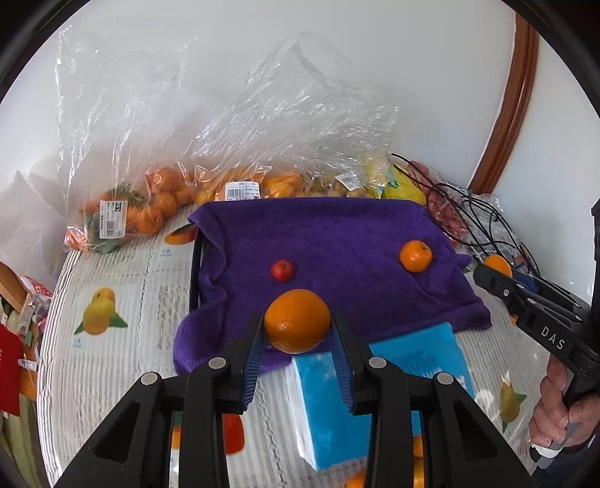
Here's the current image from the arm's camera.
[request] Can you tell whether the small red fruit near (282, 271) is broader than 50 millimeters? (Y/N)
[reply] N
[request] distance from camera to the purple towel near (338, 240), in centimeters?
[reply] about 30.2 centimeters
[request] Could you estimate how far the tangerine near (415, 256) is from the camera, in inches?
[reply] about 10.3 inches
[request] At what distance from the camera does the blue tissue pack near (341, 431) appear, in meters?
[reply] about 0.115 meters
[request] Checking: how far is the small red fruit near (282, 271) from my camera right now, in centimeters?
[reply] about 24.1 centimeters
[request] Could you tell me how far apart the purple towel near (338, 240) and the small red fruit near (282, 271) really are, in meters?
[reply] about 0.100 meters
